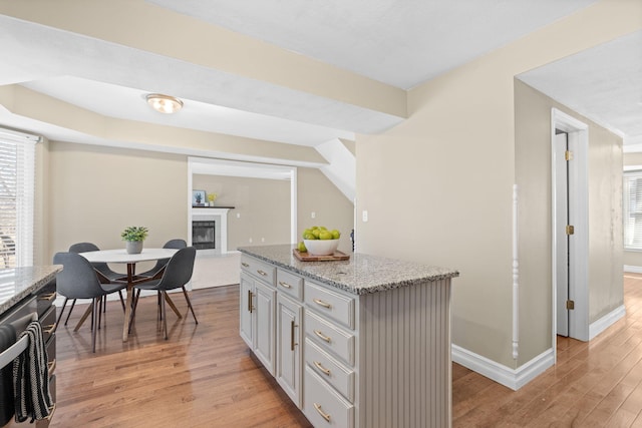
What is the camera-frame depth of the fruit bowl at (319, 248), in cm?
198.4
